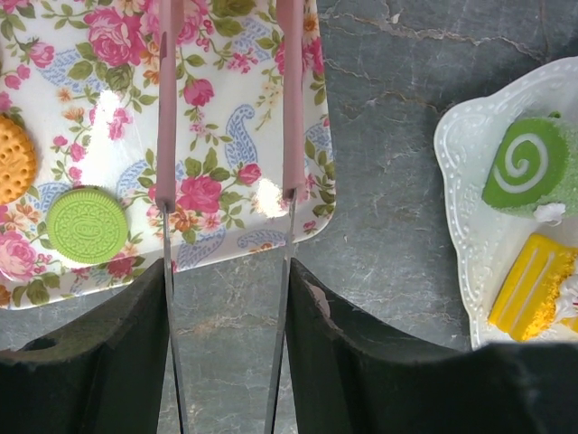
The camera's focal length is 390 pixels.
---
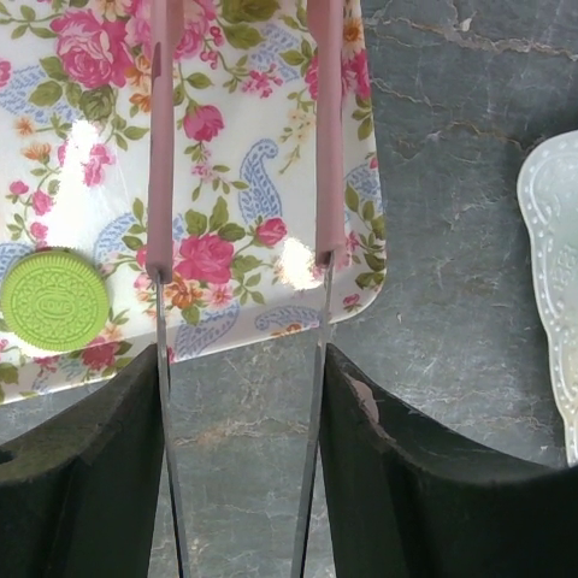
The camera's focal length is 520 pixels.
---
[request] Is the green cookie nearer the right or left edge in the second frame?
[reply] left
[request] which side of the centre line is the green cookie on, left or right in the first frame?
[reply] left
